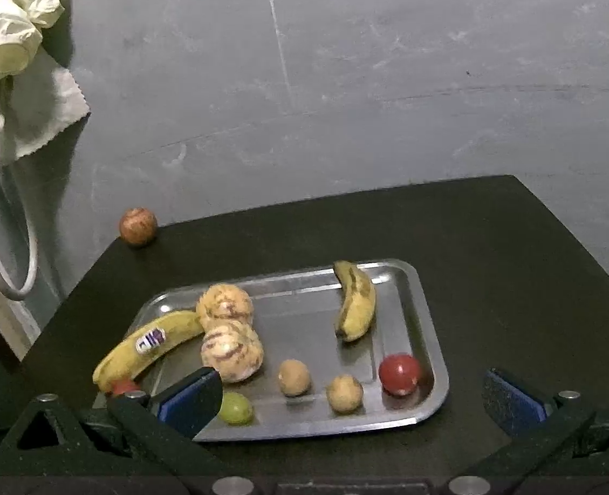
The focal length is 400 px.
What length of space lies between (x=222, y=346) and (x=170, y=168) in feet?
1.334

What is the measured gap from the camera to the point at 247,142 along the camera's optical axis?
0.610 metres

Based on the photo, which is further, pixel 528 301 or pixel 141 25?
pixel 141 25

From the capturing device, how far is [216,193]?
65.6 cm

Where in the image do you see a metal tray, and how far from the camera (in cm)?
[431,344], 30.8 cm

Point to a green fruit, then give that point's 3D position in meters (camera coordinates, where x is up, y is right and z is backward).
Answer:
(235, 408), at (-0.124, -0.056, -0.299)

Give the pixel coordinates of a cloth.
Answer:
(2,59)

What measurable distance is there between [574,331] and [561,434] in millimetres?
303

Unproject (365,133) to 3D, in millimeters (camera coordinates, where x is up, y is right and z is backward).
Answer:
(172, 89, -590)

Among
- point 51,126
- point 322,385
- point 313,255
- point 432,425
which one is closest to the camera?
point 432,425

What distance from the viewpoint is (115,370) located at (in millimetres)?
339

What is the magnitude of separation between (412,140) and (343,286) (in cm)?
30.1

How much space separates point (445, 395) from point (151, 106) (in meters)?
0.574

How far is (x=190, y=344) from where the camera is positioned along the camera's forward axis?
15.46 inches

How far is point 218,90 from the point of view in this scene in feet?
1.874

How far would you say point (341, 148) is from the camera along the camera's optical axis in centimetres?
60.5

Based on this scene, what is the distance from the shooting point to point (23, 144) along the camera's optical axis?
0.538m

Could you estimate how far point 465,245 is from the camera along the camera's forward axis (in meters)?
0.448

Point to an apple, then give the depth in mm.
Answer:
(137, 225), 604 mm

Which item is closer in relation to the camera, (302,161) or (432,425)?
(432,425)

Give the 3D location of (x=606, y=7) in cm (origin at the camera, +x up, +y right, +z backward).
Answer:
(40.0, 46.0, -42.8)
